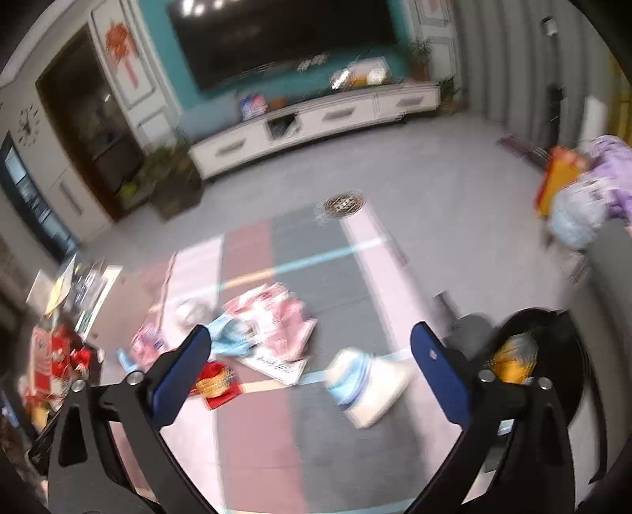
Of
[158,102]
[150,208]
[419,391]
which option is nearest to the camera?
[419,391]

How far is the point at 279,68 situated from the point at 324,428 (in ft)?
6.810

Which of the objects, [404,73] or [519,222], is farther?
[404,73]

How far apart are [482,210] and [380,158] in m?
0.735

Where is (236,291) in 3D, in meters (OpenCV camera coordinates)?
(-0.143, 0.065, 0.435)

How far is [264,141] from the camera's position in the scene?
1.627 meters

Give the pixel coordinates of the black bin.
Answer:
(552, 356)

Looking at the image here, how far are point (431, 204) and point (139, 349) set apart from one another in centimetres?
121.0

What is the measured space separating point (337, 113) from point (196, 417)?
1859 millimetres

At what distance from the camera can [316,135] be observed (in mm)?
1669

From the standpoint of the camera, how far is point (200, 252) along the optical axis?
0.542 metres

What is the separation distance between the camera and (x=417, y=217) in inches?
39.94

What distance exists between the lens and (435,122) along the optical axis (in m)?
1.673

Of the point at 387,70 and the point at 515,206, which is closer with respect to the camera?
the point at 515,206

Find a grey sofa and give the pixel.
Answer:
(608,269)

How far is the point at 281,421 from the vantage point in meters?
0.267

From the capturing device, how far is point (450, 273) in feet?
2.596

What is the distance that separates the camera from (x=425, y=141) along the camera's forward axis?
4.824ft

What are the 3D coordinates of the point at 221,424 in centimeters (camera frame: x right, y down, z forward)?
(-13.5, 24.5, 27.5)
